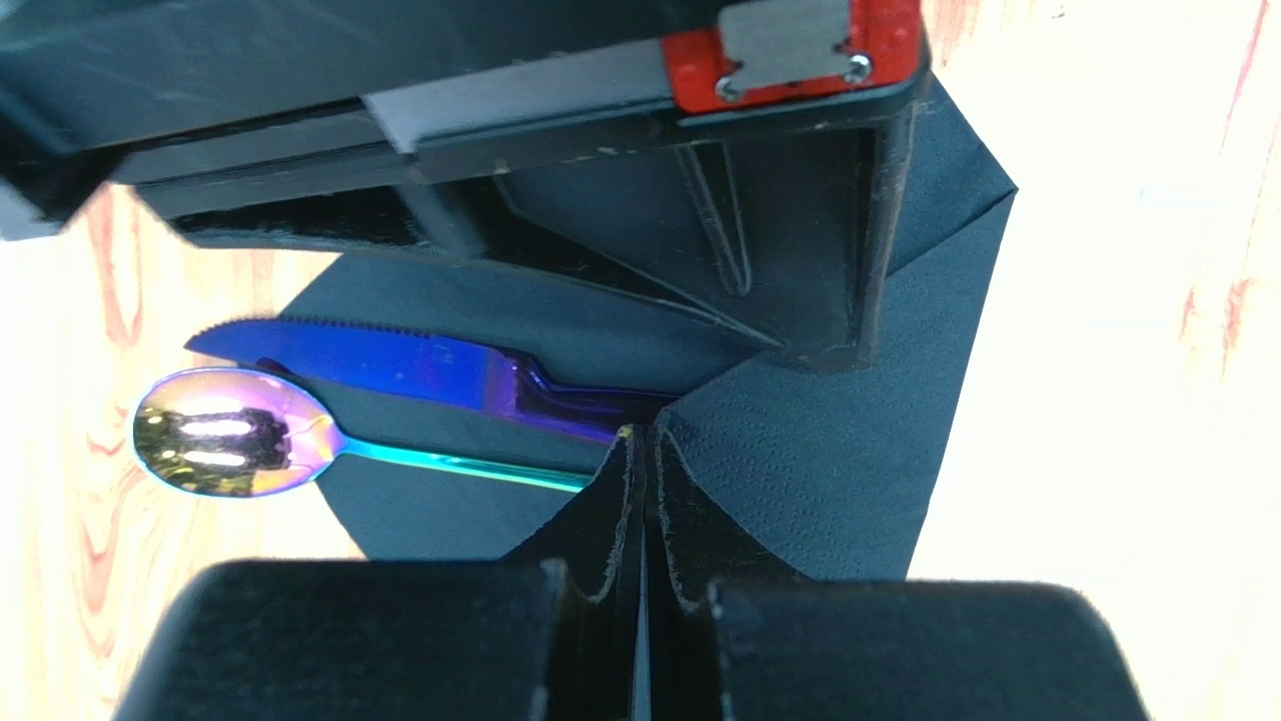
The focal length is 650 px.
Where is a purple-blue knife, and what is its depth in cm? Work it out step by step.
Position in the image: (437, 369)
Endpoints: (424, 400), (438, 335)
Apparent size = sqrt((438 - 424)**2 + (400 - 335)**2) = 66 px
Physical size ~ 1.9 cm
Distance = focal length * physical size / apparent size = 650 * 1.9 / 66 = 18.7 cm
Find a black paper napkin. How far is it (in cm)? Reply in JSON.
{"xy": [812, 447], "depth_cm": 16.0}
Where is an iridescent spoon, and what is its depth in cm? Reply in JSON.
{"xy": [237, 437], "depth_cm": 19.3}
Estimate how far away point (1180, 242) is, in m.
0.135
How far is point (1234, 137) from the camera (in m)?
0.131
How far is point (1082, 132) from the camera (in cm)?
13.7
